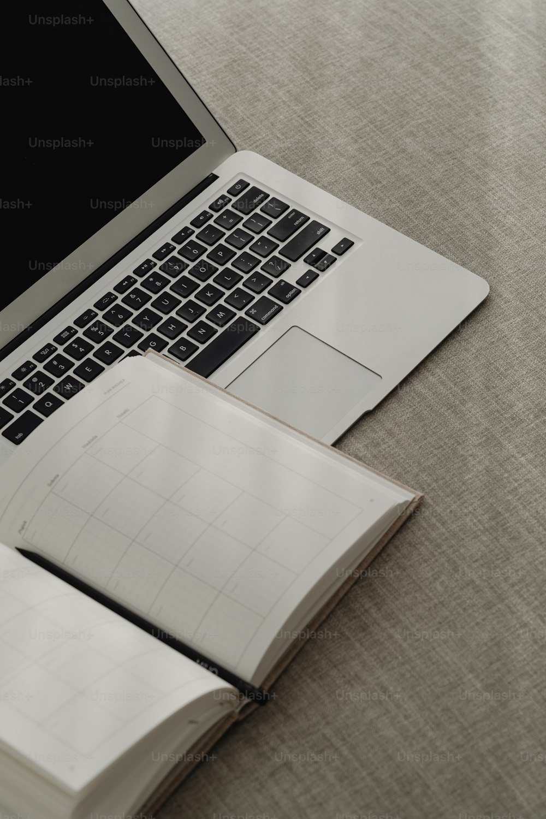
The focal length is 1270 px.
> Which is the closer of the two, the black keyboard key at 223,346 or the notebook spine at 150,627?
The notebook spine
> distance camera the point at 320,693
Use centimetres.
73.8 centimetres
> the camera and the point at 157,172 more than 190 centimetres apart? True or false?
False
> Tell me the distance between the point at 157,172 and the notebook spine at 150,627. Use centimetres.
34.1 centimetres
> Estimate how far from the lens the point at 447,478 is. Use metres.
0.799 metres
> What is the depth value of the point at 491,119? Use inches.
37.9 inches
